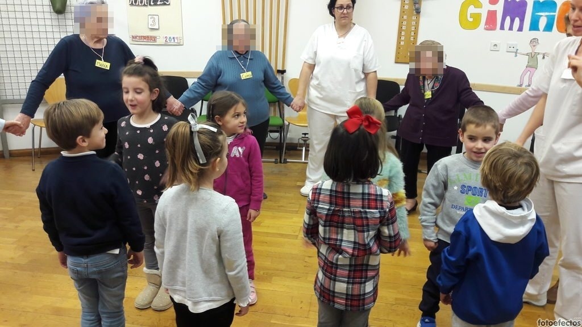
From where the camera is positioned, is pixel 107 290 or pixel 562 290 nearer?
pixel 107 290

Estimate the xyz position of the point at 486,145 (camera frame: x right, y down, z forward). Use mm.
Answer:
(804, -76, 1709)

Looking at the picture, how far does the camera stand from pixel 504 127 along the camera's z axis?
4352mm

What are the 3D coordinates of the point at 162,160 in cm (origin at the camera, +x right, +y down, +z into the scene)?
(-58, -1, 188)

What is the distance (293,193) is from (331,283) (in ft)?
7.59

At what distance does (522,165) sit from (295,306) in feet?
4.39

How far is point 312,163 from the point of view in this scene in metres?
3.59

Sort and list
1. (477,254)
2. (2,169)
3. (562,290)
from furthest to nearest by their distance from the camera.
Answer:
(2,169), (562,290), (477,254)

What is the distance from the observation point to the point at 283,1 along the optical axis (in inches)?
176

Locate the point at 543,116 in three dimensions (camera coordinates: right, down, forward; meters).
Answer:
(1.19, -0.22, 1.95)

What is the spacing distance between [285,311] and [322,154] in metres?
1.64

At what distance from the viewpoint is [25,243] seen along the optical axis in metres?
2.74

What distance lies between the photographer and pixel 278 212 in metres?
3.29

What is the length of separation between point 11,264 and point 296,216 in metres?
1.89

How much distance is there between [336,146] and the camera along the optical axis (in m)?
1.29

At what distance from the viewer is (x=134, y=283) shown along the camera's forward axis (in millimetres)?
2320

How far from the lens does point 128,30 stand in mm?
4645

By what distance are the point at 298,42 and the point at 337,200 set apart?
3.58 m

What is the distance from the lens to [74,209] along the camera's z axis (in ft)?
4.53

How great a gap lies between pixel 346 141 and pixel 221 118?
0.77 m

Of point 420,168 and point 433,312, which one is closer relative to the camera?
point 433,312

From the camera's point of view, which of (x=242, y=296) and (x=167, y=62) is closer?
(x=242, y=296)

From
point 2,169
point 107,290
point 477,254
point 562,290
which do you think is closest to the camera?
point 477,254
